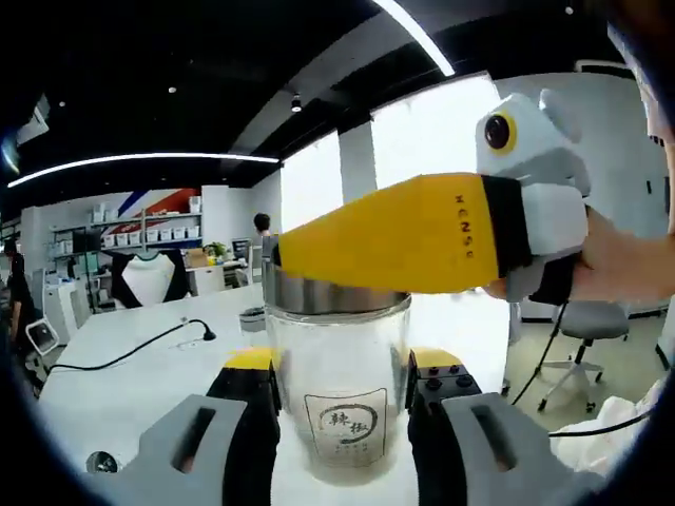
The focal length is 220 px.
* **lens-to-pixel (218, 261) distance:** 9ft.
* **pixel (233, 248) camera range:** 10ft.
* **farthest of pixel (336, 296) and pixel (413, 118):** Pixel (413, 118).
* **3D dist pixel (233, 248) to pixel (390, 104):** 10ft.
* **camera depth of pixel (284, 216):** 14ft.
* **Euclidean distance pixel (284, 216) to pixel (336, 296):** 14ft.
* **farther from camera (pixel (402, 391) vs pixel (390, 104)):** Pixel (390, 104).
